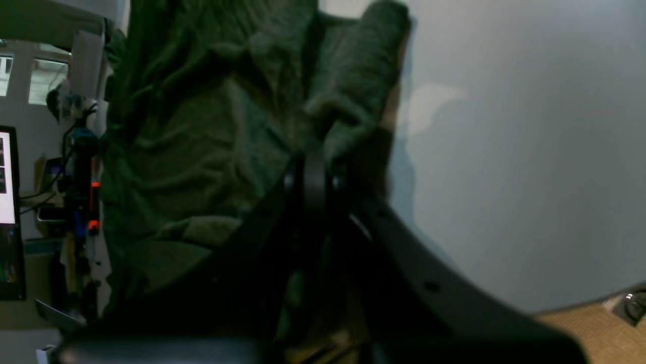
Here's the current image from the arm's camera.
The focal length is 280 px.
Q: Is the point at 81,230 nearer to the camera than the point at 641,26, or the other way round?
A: The point at 641,26
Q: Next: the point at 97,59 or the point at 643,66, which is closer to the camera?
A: The point at 643,66
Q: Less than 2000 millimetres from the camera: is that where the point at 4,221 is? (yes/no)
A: Yes
